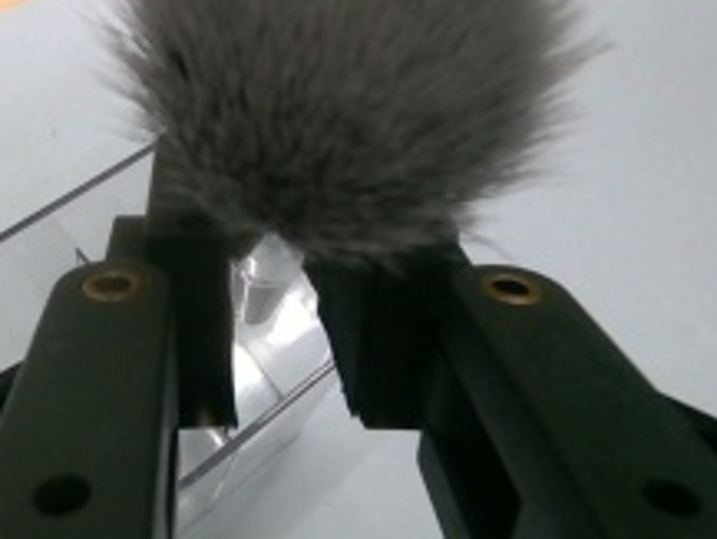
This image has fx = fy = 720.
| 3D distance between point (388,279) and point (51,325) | 4 centimeters |
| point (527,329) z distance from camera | 8 centimeters |
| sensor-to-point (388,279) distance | 9 centimeters |
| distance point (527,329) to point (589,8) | 33 centimeters |
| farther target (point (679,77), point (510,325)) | point (679,77) |
